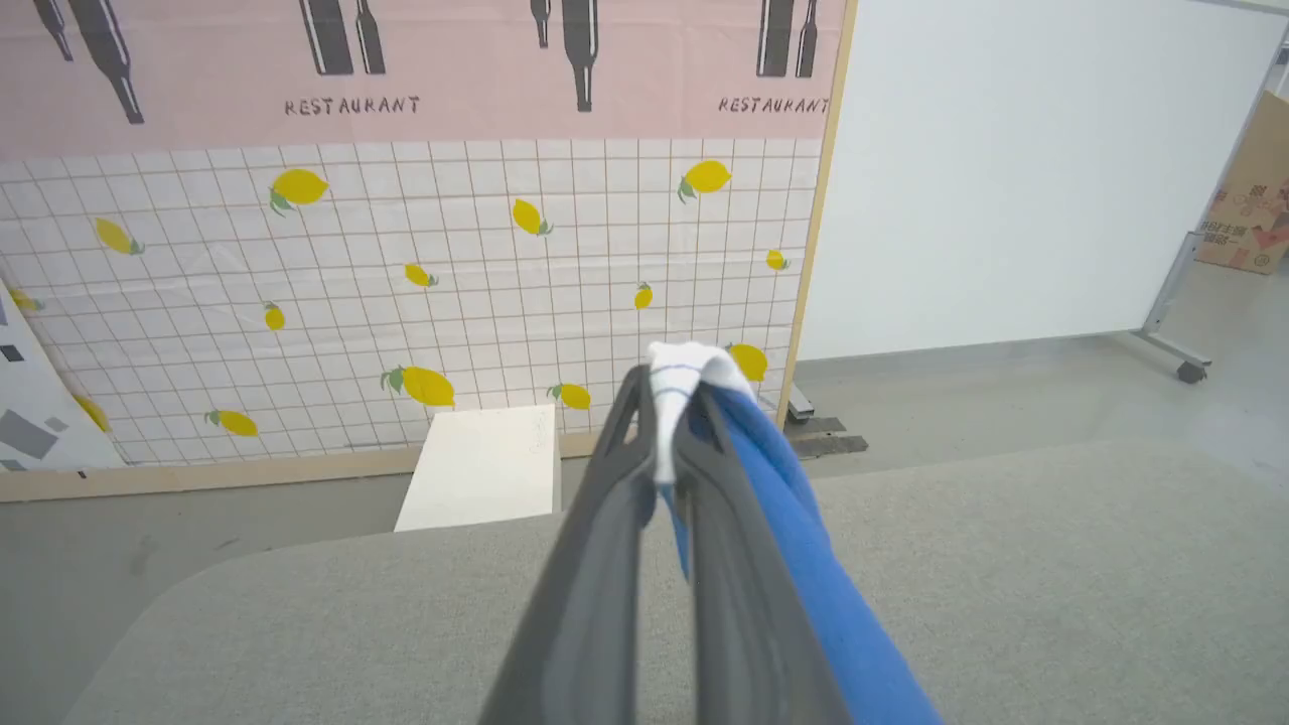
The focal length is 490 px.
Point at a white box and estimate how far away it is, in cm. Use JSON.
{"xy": [483, 469], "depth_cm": 78.7}
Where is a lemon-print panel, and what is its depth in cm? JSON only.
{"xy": [403, 282], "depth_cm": 76.5}
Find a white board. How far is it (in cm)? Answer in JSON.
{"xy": [1006, 171], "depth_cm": 103.8}
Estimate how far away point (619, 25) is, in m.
0.641
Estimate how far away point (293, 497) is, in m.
0.889
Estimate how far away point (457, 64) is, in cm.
63.0
